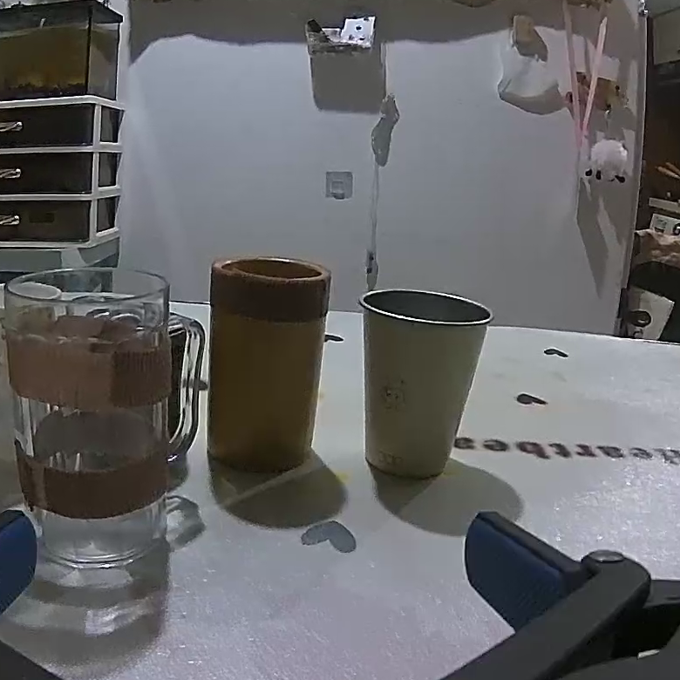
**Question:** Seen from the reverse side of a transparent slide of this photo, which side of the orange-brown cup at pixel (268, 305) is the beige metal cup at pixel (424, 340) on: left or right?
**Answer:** left

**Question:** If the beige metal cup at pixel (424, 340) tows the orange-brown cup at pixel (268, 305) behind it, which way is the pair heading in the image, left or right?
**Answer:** right

